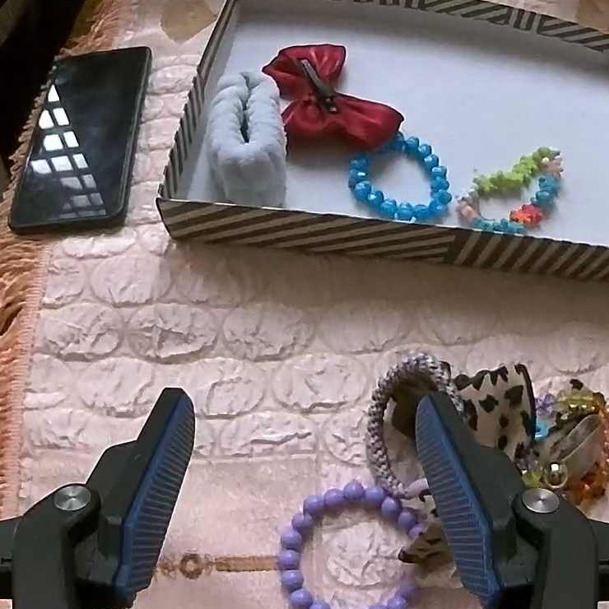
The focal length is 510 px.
Pick the larger one by real-world size: the pale blue fluffy scrunchie or the dark phone. the dark phone
Which direction, right or left, would a robot push the dark phone to get it to the pale blue fluffy scrunchie? right
Horizontally in the photo, is the path from the tray at (485, 80) to the dark phone to the right or to the left? left
Getting the red bow clip to the dark phone means moving it which way on screen, right or left? left
